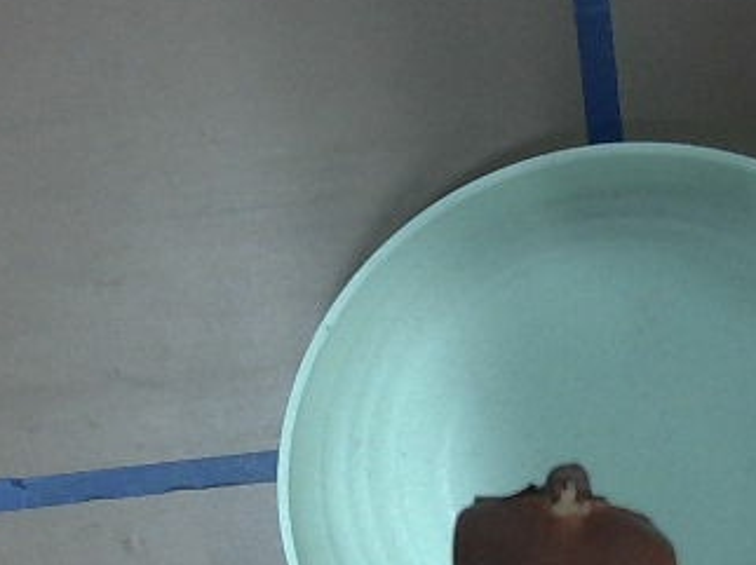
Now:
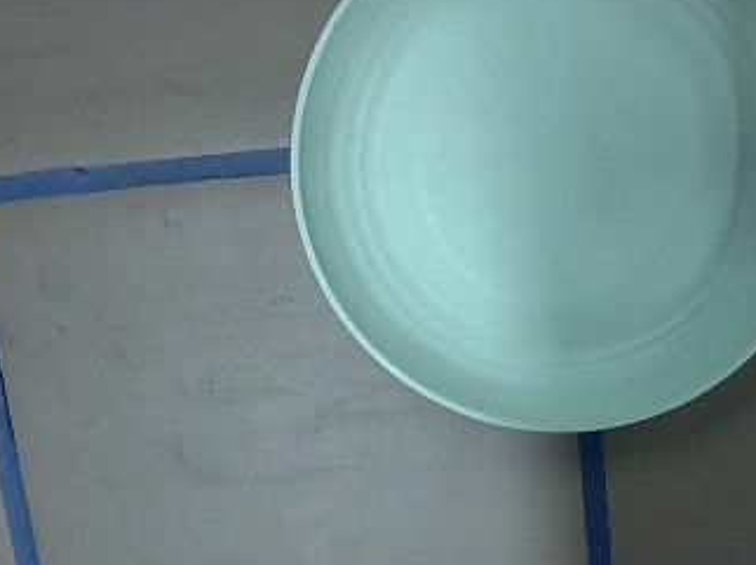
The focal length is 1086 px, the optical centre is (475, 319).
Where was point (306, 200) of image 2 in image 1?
[298, 529]
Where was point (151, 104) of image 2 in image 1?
[102, 402]
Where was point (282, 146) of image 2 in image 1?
[270, 450]
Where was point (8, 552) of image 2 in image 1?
out of view
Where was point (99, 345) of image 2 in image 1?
out of view
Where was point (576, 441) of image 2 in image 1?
out of view
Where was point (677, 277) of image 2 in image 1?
out of view
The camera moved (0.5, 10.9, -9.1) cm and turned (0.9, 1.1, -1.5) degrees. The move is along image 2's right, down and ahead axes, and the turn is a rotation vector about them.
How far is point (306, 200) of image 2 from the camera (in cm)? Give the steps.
Same point in image 1: (298, 529)
Lens distortion: small
With the camera's turn undone = (298, 529) rotated by (-0.9, -1.1, 1.5) degrees = (270, 542)
Disparity in y = 542 - 200 = 342 px
Pixels from centre = 542 - 319 = 223 px
Depth = (focal length * move down - pixels from centre * move ahead) / disparity = (1086 * 10.9 - 223 * (-9.1)) / 342 = (11837.4 - (-2029.3)) / 342 = 13866.7 / 342 = 40.5 cm
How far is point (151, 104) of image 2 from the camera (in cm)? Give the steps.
Same point in image 1: (102, 402)
Lens distortion: small
With the camera's turn undone = (102, 402) rotated by (-0.9, -1.1, 1.5) degrees = (76, 410)
Disparity in y = 410 - 104 = 306 px
Pixels from centre = 410 - 319 = 91 px
Depth = (focal length * move down - pixels from centre * move ahead) / disparity = (1086 * 10.9 - 91 * (-9.1)) / 306 = (11837.4 - (-828.1)) / 306 = 12665.5 / 306 = 41.4 cm
